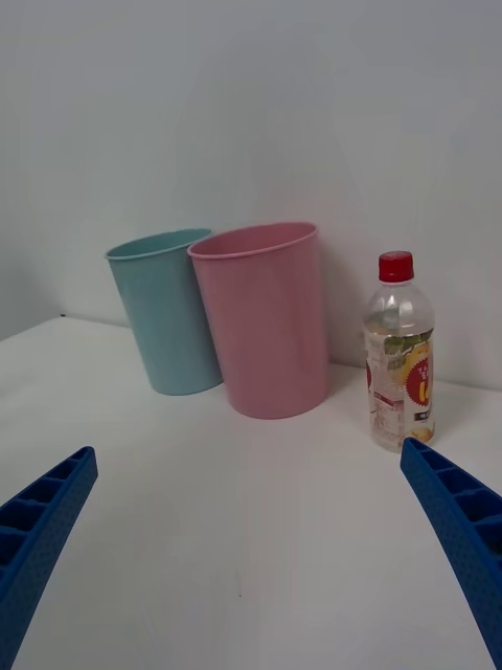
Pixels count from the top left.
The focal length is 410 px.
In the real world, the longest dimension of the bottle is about 21 cm.
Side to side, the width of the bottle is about 6 cm.
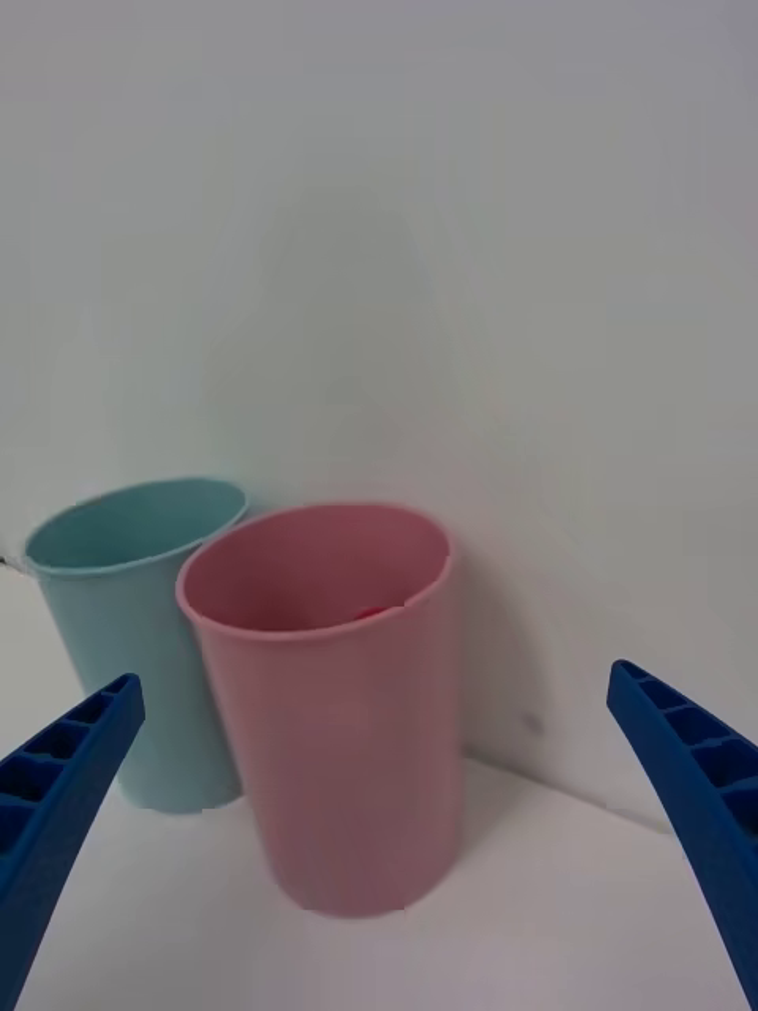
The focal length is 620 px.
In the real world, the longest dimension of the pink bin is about 27 cm.
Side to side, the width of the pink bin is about 15 cm.
